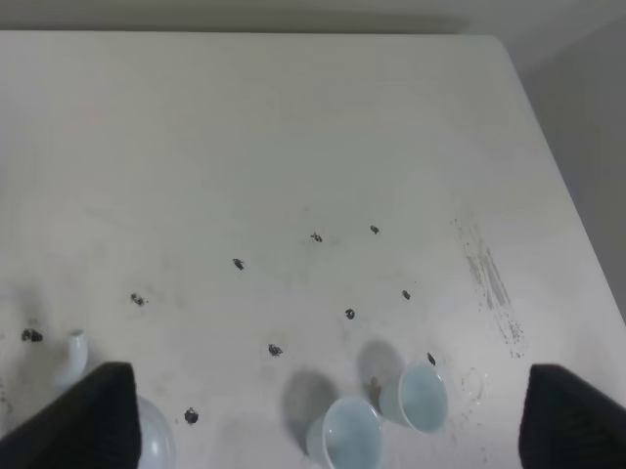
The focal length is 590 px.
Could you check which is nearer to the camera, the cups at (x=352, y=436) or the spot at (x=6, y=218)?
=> spot at (x=6, y=218)
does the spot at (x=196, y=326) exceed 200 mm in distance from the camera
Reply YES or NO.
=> YES.
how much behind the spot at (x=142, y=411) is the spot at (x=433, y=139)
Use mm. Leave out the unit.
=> 315
